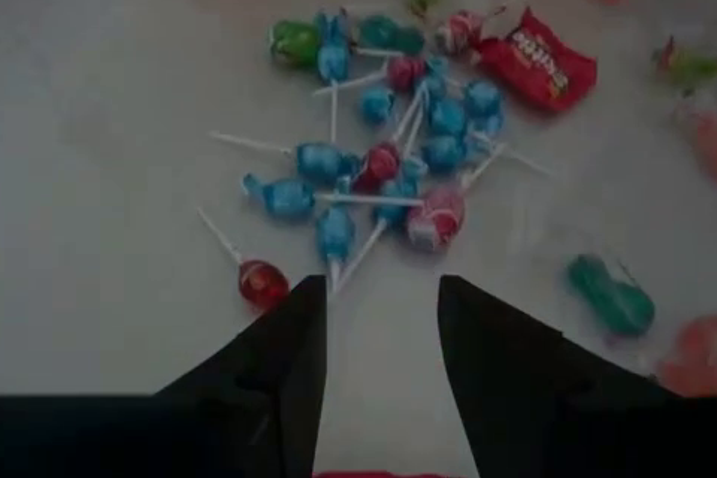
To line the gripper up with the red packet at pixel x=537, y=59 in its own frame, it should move 4.6 in right and 1.8 in up.
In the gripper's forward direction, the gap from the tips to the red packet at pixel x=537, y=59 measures 9.3 in.
